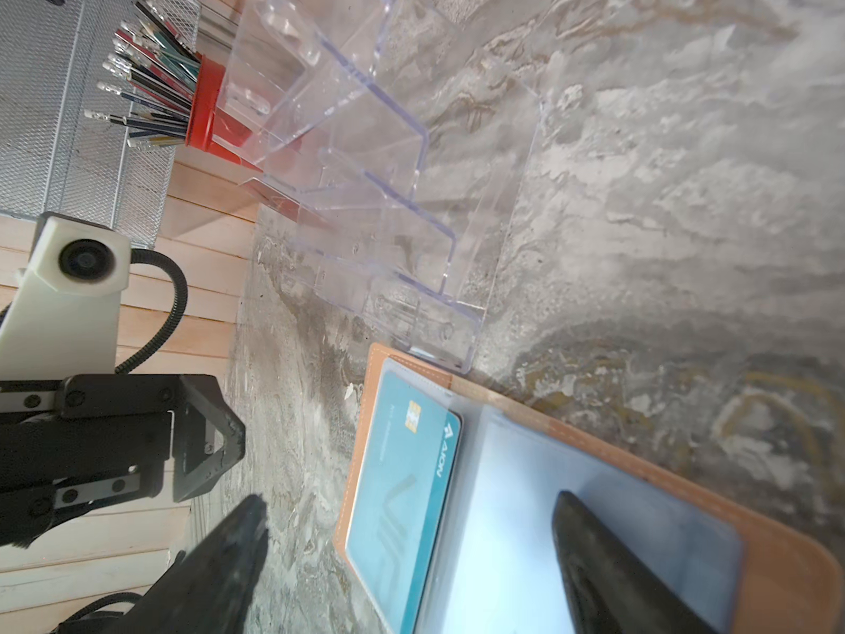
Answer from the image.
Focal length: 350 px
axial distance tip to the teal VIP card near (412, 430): 5.5 cm.
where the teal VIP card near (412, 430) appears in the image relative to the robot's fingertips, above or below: Above.
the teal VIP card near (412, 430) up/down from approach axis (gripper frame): 2.4 cm down.
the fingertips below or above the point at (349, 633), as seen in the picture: Above.
